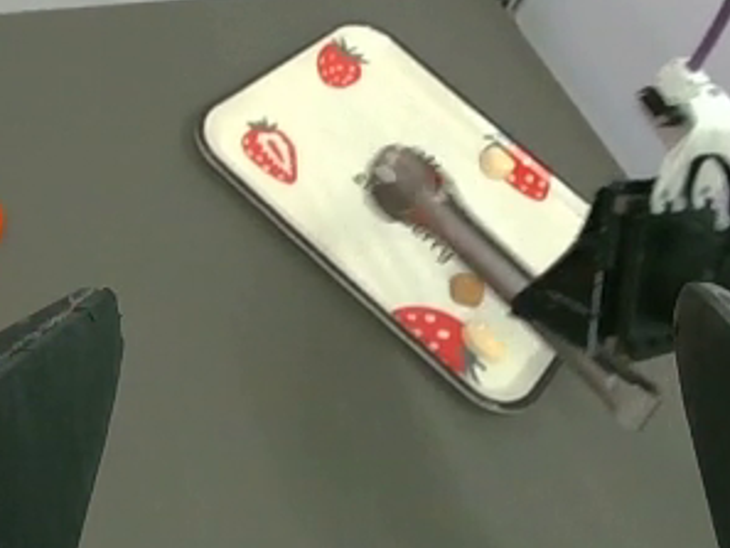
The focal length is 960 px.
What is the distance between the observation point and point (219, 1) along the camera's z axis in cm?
88.6

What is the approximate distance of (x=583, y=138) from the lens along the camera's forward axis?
38.47 inches

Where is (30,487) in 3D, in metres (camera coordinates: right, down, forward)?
(-0.040, 0.025, 0.119)

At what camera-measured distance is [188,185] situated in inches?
29.78

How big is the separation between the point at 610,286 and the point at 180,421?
29.9cm

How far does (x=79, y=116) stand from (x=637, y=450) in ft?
1.70

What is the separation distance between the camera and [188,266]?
716mm

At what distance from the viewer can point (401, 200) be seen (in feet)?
2.23

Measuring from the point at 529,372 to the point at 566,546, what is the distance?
0.14m

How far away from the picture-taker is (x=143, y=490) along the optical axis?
2.021 ft

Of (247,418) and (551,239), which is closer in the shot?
(247,418)

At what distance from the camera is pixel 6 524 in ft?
0.37

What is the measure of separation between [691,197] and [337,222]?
1.123 ft

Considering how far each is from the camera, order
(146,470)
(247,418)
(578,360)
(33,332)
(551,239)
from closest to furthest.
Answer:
(33,332)
(578,360)
(146,470)
(247,418)
(551,239)

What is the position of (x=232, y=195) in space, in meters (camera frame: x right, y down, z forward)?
(-0.105, -0.063, 0.766)

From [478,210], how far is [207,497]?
364 mm

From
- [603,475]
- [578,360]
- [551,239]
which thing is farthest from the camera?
[551,239]

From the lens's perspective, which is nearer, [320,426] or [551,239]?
[320,426]

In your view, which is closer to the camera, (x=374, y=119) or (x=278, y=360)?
(x=278, y=360)

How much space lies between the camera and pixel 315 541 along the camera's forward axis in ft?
2.10

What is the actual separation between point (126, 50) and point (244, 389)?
1.059 ft

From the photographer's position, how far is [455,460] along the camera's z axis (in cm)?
71.2

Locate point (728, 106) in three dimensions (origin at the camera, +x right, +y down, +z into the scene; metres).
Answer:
(0.194, -0.089, 0.501)
